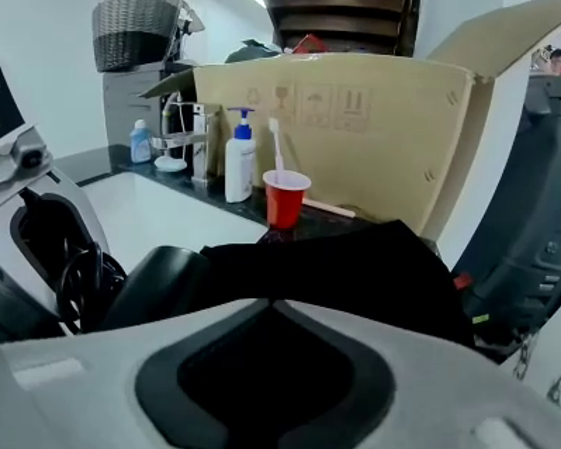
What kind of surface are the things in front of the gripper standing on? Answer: They are on a dark countertop next to a white basin.
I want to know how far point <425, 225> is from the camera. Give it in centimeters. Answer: 35.8
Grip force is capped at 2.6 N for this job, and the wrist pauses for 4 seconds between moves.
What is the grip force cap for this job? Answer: 2.6 N
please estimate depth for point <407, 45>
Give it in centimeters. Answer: 134.3
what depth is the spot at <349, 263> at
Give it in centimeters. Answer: 28.6
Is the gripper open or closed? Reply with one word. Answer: Open
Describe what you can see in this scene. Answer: A red cup holding a white toothbrush stands on a dark counter, next to a white pump bottle with a blue top. A large piece of cardboard with printed shipping symbols stands behind them, and there is a metal faucet and a white basin to the left. A dark woven basket sits higher up at the back, and parts of the gripper fill the bottom of the view.
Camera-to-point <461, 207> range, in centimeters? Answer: 47.9
